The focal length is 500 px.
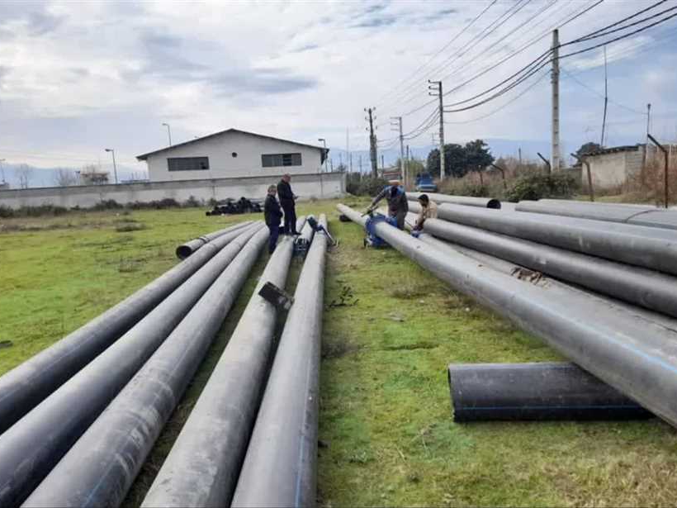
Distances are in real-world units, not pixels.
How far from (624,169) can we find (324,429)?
54.9 ft

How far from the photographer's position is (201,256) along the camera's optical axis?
301 inches

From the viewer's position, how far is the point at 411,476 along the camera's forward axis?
97.3 inches

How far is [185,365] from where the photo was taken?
3461 millimetres

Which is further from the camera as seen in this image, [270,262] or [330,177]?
[330,177]

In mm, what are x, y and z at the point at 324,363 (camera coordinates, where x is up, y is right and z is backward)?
(-863, -107, -3938)

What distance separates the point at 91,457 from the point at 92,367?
1182 mm

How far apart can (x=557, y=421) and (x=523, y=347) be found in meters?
1.15

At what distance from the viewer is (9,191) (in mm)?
26227

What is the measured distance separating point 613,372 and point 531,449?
0.60 m

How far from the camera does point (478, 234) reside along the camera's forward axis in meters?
6.66

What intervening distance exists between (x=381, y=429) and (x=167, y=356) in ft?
4.99

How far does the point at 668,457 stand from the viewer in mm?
2451

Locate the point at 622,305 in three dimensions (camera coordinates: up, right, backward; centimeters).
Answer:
(-40, 224, -391)

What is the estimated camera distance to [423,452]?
2.67m

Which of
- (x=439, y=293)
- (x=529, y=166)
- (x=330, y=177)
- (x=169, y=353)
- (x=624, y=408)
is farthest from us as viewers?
(x=330, y=177)

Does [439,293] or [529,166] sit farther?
[529,166]

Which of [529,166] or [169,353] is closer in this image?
[169,353]

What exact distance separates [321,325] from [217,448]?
8.06 feet

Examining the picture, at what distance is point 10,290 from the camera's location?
7.73 metres

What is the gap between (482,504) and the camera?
2237mm

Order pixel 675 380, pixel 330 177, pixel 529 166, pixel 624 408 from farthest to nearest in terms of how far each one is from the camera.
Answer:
1. pixel 330 177
2. pixel 529 166
3. pixel 624 408
4. pixel 675 380

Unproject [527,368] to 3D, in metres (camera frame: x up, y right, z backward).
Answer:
(-0.69, 1.15, -3.01)
